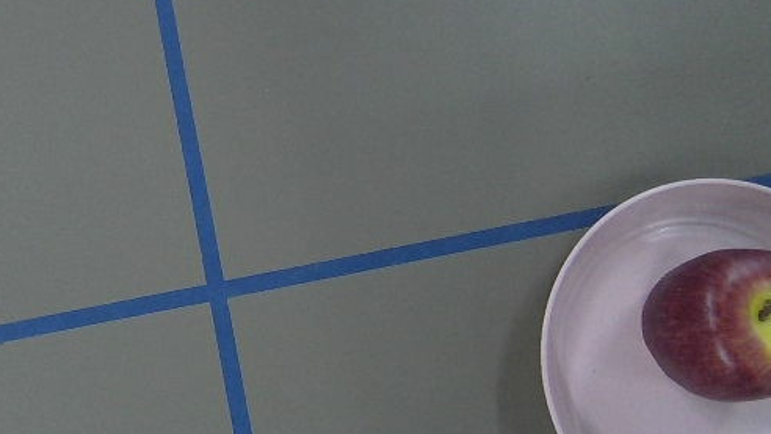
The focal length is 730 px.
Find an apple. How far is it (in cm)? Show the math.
Pixel: (712, 315)
Edges: (712, 253), (712, 398)
Span in the image = 398 − 253 = 145 px
Actual span ≈ 7.2 cm
Distance from the camera = focal length × actual span / span in the image = 730 × 7.2 / 145 = 36.2 cm
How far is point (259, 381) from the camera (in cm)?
40.7
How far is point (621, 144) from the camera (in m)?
0.426
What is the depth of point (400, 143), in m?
0.425
